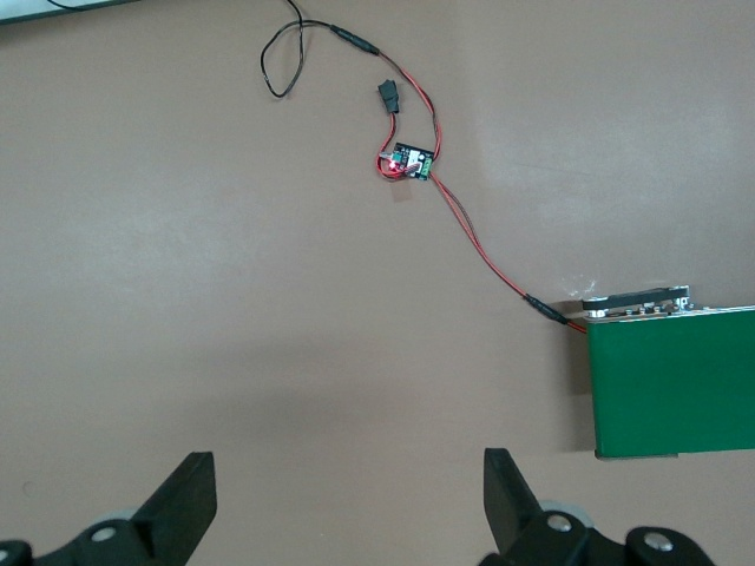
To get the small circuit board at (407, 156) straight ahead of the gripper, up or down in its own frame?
Up.
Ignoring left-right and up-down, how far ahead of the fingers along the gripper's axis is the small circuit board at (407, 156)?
16.0 inches.
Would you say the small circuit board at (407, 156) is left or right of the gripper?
Right.
